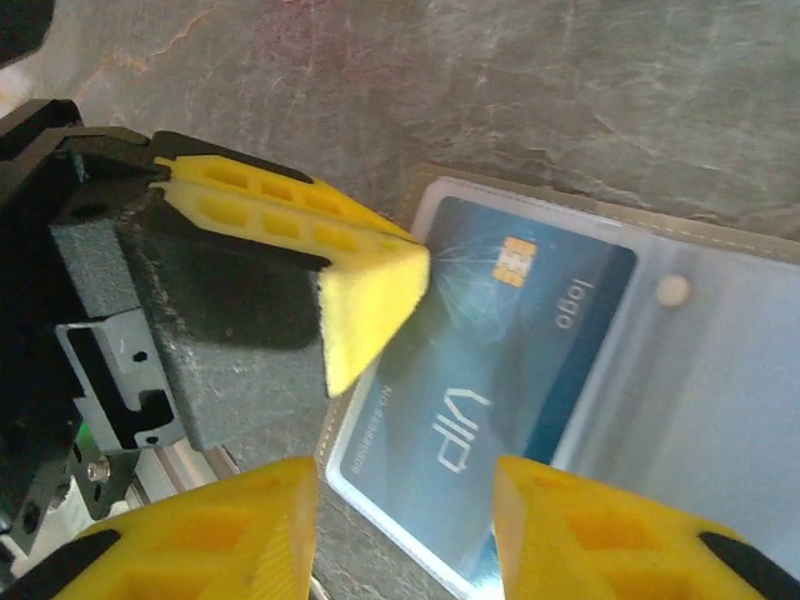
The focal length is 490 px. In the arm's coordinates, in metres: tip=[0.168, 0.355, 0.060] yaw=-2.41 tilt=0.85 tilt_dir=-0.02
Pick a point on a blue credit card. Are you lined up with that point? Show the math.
Blue credit card: at (479, 381)
Spot straight below the gripper: (511, 443)
Gap right in the image ≈ -0.009 m
Gap up in the image ≈ 0.015 m
Image right, in the arm's axes = (cos(yaw), sin(yaw)) = (cos(-2.41), sin(-2.41)) = (-0.744, -0.668)
Image up, in the arm's axes = (-sin(yaw), cos(yaw)) = (0.668, -0.744)
Move = gap right · image right + gap up · image up = -0.009 · (-0.744, -0.668) + 0.015 · (0.668, -0.744) = (0.017, -0.005) m
Goal = tip + move = (0.168, 0.355) + (0.017, -0.005) = (0.185, 0.350) m
Distance to move = √(0.017² + (-0.005)²) = 0.018 m
Lined up (within 0.02 m)? 0.018 < 0.02, so yes
